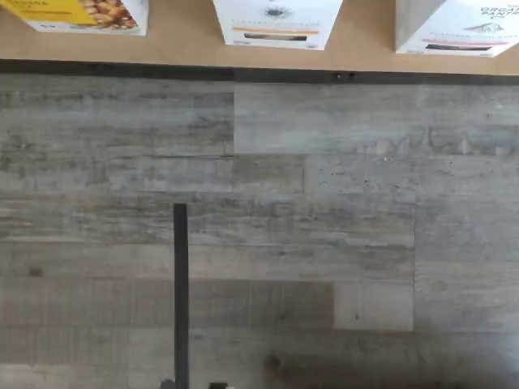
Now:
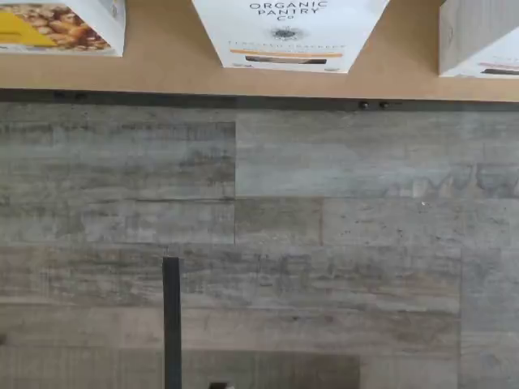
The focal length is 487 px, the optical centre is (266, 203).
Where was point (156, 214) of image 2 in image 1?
[168, 168]
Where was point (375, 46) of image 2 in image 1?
[345, 29]
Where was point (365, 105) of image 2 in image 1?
[338, 76]
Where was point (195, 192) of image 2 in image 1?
[201, 150]
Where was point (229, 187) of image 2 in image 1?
[228, 146]
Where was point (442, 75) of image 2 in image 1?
[397, 52]
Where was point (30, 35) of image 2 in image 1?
[78, 14]
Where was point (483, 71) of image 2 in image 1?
[427, 47]
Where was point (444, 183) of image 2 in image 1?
[402, 142]
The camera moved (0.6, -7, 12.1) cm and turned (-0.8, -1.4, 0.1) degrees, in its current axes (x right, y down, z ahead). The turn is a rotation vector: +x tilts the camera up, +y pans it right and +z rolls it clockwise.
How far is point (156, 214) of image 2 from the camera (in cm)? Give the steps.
Same point in image 1: (168, 168)
Lens distortion: small
Without the rotation = (168, 168) rotated by (0.8, 1.4, -0.1) degrees = (180, 161)
Disparity in y = 161 − 214 = -53 px
Pixels from centre = 161 − 203 = -42 px
Depth = (focal length × move down − pixels from centre × move ahead) / disparity = (487 × (-7) − (-42) × 12.1) / (-53) = (-3409 − (-508.2)) / (-53) = -2900.8 / (-53) = 54.7 cm
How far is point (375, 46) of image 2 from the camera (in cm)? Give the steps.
Same point in image 1: (345, 29)
Lens distortion: small
Without the rotation = (345, 29) rotated by (0.8, 1.4, -0.1) degrees = (357, 20)
Disparity in y = 20 − 46 = -26 px
Pixels from centre = 20 − 203 = -183 px
Depth = (focal length × move down − pixels from centre × move ahead) / disparity = (487 × (-7) − (-183) × 12.1) / (-26) = (-3409 − (-2214.3)) / (-26) = -1194.7 / (-26) = 46.0 cm
